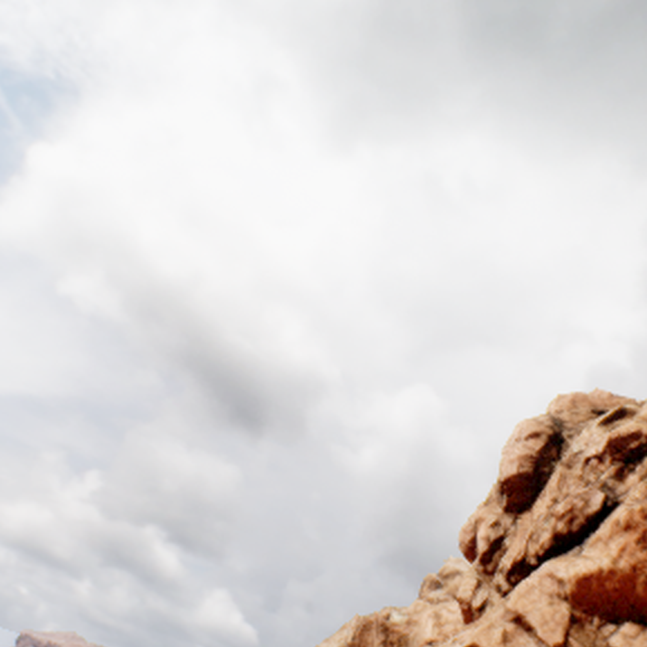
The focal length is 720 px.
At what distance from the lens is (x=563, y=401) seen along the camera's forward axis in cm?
3150

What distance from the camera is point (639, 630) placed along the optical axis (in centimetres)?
2005

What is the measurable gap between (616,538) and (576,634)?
331 cm

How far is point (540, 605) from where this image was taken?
69.1ft

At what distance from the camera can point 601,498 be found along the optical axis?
23658 mm

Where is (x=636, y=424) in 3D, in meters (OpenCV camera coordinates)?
(11.75, 3.90, 25.38)

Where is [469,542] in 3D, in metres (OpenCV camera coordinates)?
(7.25, 10.86, 33.61)

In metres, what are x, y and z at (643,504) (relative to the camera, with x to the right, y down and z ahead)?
(10.43, 5.98, 21.91)

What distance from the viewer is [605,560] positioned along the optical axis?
69.5 feet

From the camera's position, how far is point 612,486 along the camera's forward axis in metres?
23.9

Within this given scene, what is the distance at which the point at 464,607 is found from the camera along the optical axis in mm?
26507

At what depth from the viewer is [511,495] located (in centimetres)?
2676

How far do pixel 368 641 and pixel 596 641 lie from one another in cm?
1823

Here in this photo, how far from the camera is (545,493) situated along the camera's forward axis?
2600 centimetres
